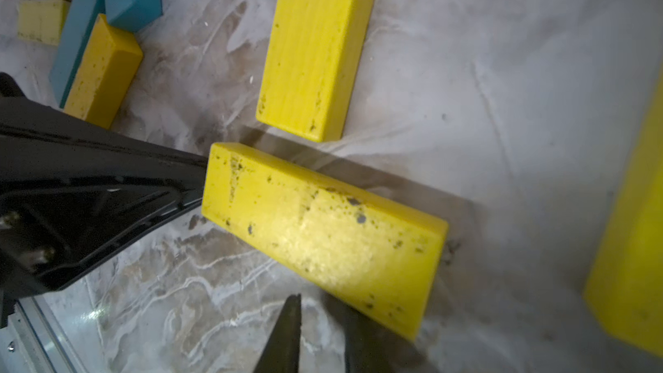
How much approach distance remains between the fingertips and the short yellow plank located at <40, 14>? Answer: Roughly 0.16m
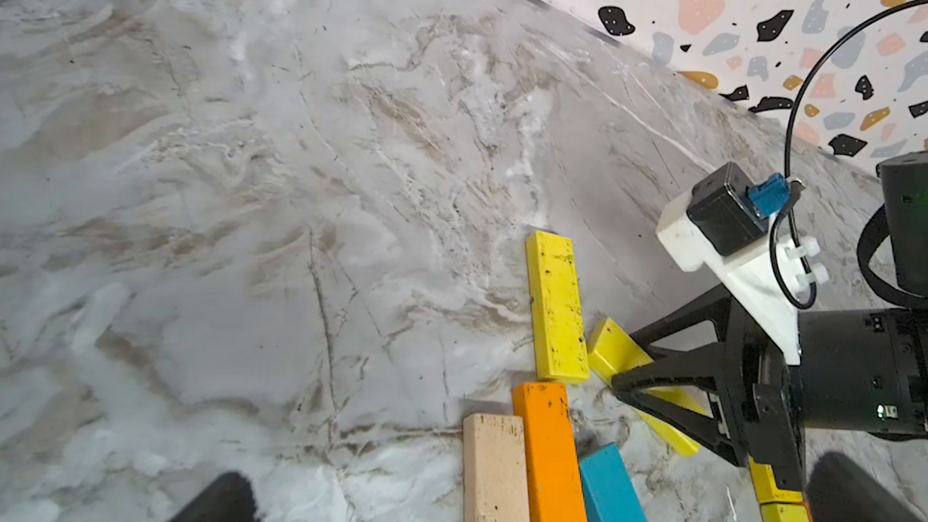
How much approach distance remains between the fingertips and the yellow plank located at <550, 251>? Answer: Roughly 0.23m
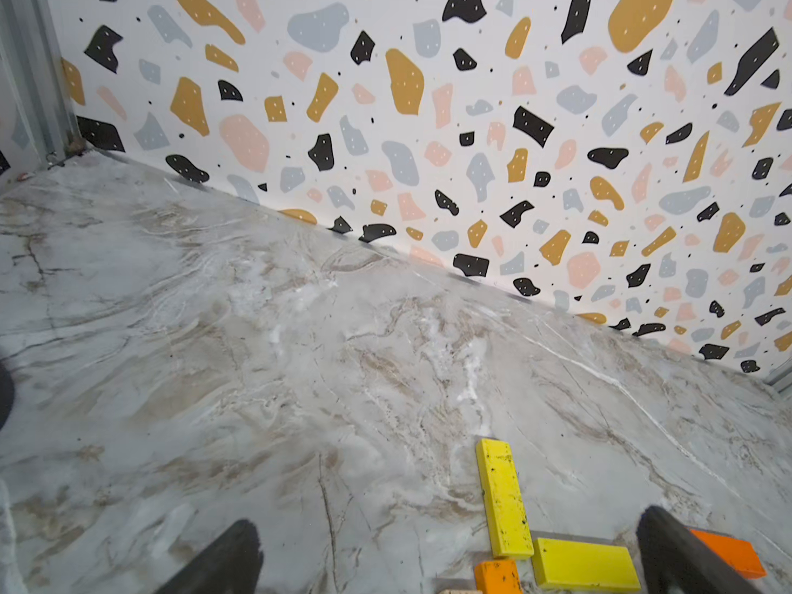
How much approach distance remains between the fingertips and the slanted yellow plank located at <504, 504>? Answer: Roughly 0.14m
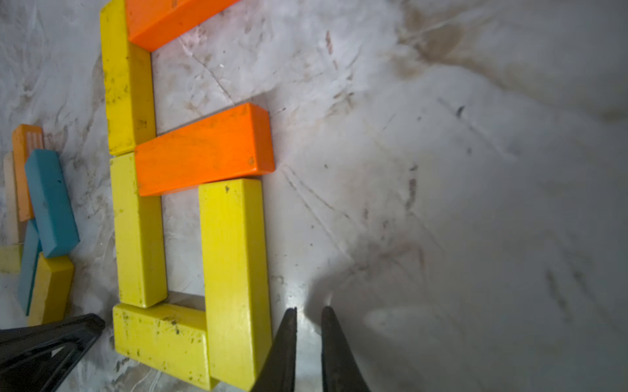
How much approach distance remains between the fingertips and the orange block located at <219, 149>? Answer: Roughly 0.04m
